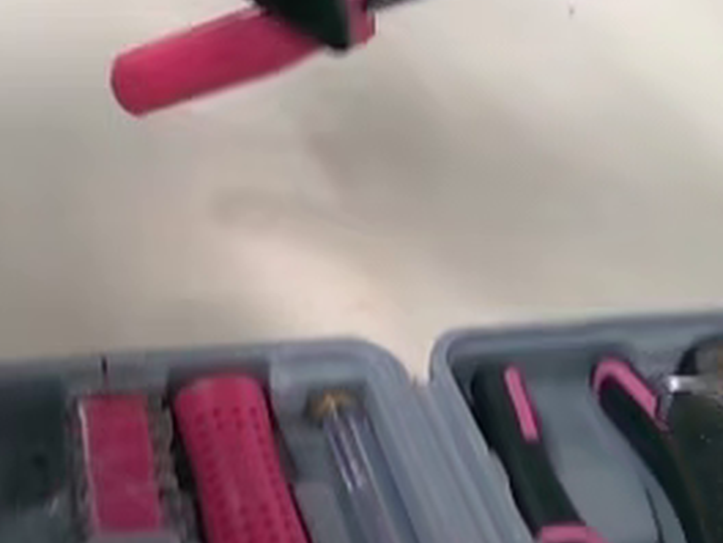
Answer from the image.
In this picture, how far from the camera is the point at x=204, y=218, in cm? The camera is 37.0 cm from the point at x=204, y=218.
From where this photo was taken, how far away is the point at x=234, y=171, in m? Its depth is about 0.397 m.
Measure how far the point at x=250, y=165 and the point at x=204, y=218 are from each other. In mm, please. ~38 mm
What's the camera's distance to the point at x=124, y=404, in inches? It's about 10.0 in away.
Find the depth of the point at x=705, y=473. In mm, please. Somewhere near 99 mm.
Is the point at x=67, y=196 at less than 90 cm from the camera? yes
